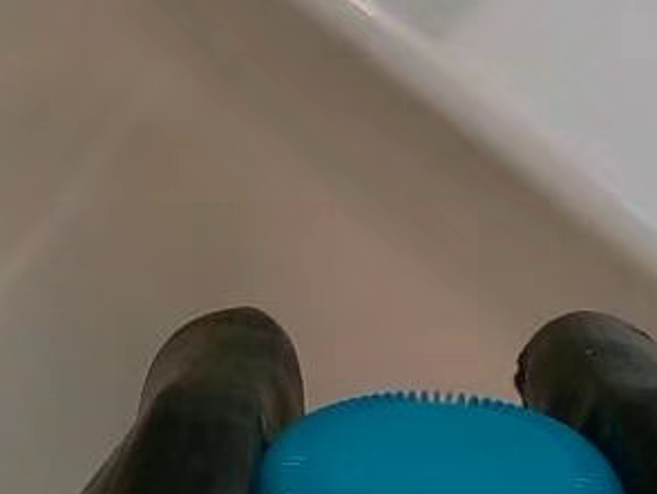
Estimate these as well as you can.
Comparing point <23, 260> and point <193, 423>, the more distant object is point <23, 260>.
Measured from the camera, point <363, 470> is 7 centimetres away.
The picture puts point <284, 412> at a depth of 8 centimetres.
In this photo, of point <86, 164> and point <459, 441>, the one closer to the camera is point <459, 441>.
